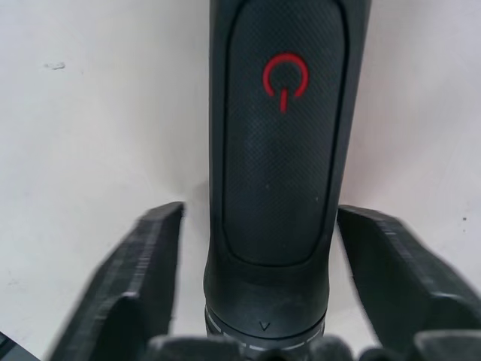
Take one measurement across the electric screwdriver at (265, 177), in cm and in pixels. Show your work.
True size ≈ 3.3 cm
Edges: (210, 176), (341, 179)
Size in the image = √((341 - 210)² + (179 - 176)²) = 131 px
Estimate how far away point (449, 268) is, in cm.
6.2
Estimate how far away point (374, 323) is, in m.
0.078
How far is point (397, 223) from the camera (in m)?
0.073
